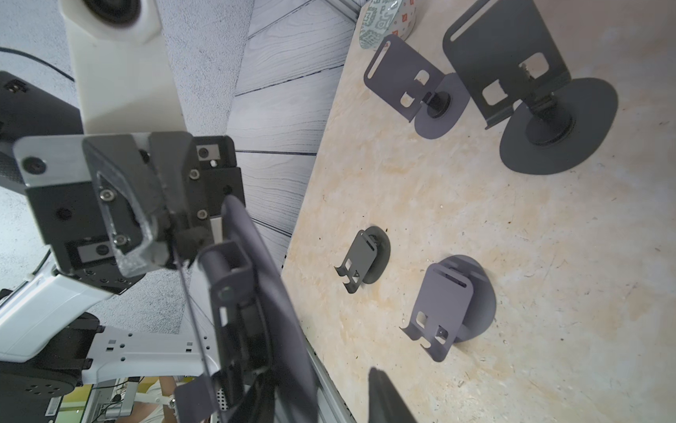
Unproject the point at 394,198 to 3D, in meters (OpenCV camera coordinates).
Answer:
(0.085, -0.016, 0.406)

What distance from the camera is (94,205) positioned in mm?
128

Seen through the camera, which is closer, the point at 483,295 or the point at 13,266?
the point at 483,295

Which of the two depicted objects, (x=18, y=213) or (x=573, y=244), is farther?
(x=18, y=213)

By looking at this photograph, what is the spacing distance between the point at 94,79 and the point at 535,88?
285 mm

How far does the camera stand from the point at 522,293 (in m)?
0.24

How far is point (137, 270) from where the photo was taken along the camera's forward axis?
0.367ft

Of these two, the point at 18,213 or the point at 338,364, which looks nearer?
the point at 338,364

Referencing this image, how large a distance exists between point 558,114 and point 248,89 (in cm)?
60.7

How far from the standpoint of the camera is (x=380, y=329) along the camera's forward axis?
0.37m

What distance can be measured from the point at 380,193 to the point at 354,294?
0.520 feet

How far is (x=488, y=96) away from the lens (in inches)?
9.64

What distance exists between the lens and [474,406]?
249mm

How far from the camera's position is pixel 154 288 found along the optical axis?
639 millimetres

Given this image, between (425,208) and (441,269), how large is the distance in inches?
3.50

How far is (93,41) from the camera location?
0.11 meters

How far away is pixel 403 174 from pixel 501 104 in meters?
0.17

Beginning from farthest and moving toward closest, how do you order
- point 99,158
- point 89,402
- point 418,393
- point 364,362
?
point 89,402 > point 364,362 > point 418,393 > point 99,158

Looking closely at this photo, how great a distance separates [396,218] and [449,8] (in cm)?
29.4

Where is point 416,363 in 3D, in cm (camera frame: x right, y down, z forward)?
(9.2, 16.8, 31.0)

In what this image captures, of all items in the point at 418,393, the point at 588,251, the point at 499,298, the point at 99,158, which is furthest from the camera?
the point at 418,393

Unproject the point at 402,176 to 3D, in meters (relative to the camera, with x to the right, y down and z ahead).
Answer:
(0.095, -0.047, 0.407)

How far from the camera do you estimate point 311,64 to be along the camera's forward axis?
705 mm
